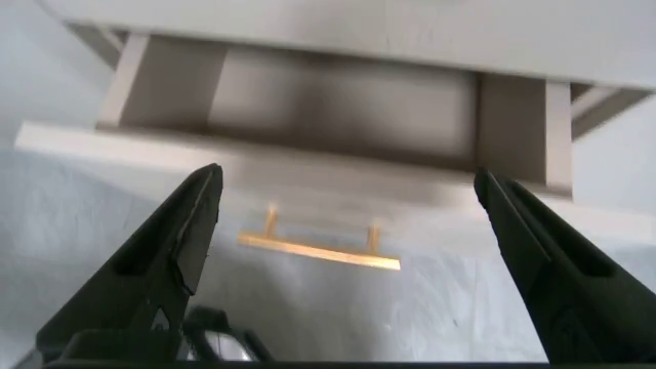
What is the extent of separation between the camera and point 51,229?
0.750 meters

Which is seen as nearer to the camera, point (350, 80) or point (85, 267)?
point (350, 80)

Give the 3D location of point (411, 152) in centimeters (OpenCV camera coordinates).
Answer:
(10.0, -3.7, 39.2)

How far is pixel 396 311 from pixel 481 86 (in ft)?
1.543

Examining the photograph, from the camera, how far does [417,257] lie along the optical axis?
70.6 cm

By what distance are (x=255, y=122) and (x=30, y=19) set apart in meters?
0.228

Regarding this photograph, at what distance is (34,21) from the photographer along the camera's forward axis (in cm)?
20.0

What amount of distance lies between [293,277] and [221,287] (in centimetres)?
14.9

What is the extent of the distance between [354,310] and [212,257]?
0.313 metres

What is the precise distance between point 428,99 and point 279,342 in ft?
1.785

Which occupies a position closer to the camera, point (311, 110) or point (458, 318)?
point (311, 110)

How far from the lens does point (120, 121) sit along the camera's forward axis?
254mm

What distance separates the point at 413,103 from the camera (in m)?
0.401

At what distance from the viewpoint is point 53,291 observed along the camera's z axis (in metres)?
0.715

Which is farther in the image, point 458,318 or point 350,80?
point 458,318

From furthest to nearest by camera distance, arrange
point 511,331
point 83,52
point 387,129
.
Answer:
point 511,331, point 387,129, point 83,52

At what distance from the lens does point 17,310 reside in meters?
0.714

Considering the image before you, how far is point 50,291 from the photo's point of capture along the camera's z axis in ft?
2.349

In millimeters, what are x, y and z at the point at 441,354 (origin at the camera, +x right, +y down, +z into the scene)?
(226, 335, 657)

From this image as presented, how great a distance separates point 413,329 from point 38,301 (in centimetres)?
79.0

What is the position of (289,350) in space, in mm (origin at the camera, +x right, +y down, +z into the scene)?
(-73, 332, 668)

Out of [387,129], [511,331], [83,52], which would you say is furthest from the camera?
[511,331]

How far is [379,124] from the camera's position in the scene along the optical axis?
400 mm
